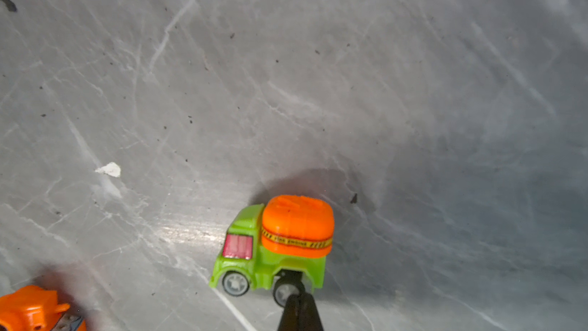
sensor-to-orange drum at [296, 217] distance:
9.8 centimetres
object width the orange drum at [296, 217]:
3.0 centimetres
